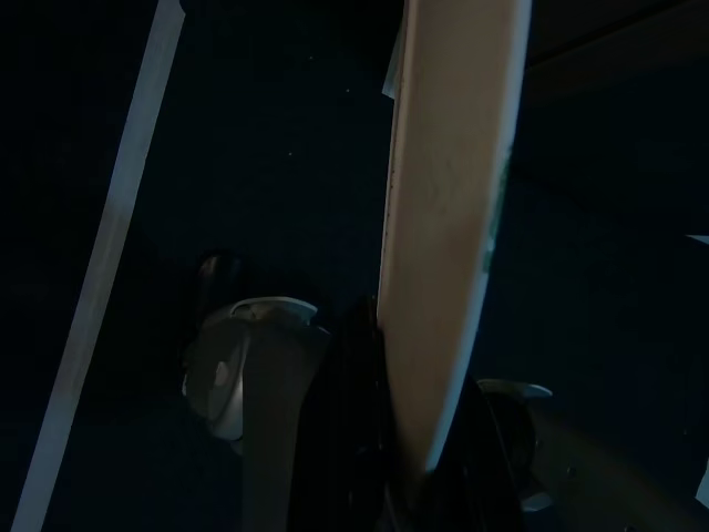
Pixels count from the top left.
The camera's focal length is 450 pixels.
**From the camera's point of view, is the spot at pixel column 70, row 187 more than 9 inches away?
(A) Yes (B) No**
(A)

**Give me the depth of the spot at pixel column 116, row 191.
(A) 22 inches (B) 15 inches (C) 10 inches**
(A)

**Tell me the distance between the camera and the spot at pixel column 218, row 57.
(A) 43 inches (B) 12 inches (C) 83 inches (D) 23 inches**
(D)

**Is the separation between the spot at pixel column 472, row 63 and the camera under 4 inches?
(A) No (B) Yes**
(B)

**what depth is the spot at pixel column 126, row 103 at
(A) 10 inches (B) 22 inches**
(B)

